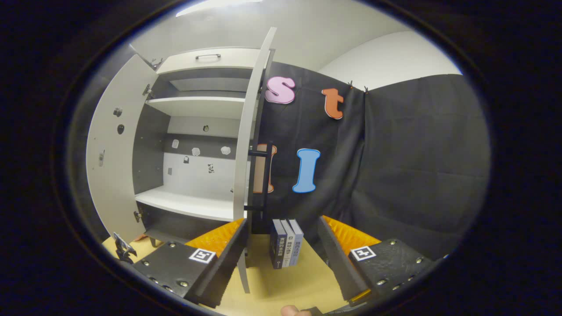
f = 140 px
How far does the camera sit from the spot at (170, 105)?
42.8 cm

is the camera less than 220 cm away from the spot at (331, 119)
yes

Estimate the camera's range to the spot at (206, 93).
65.3 cm

Let me know the depth of the spot at (314, 166).
95.6 cm

the spot at (310, 220) further from lens than the spot at (376, 193)
yes

what is distance of the spot at (373, 113) to the camera
84.2 cm

Measure how far the spot at (206, 93) and the spot at (331, 119) are from each other.
86.5 cm

